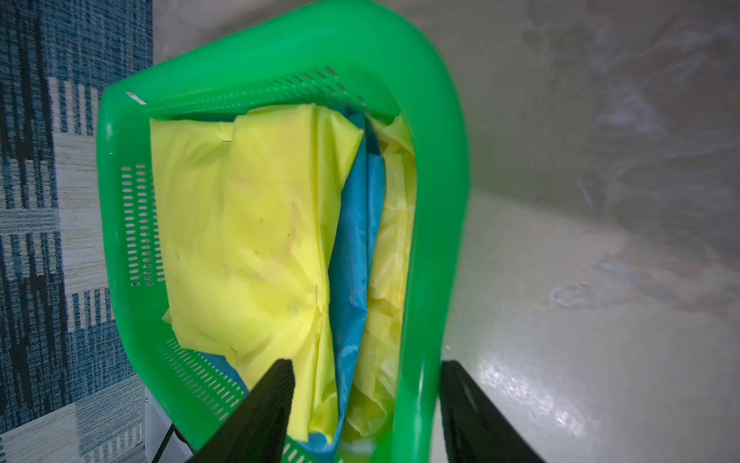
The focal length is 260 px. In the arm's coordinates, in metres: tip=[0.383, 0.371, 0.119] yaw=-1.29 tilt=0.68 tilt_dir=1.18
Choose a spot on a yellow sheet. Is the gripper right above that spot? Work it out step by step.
Yellow sheet: at (250, 177)
Going straight down, the gripper lands at: (447, 299)
Error right in the image ≈ -0.107 m
Error up in the image ≈ 0.078 m
Image right, in the arm's axes = (cos(yaw), sin(yaw)) = (cos(-1.29), sin(-1.29)) = (0.277, -0.961)
Image up, in the arm's axes = (-sin(yaw), cos(yaw)) = (0.961, 0.277)
Move = error right · image right + error up · image up = -0.107 · (0.277, -0.961) + 0.078 · (0.961, 0.277) = (0.045, 0.124) m
Target = tip + move = (0.383, 0.371) + (0.045, 0.124) = (0.428, 0.495) m
Length of the move = √(0.045² + 0.124²) = 0.132 m
Lined up (within 0.02 m)? 0.132 ≥ 0.02, so no
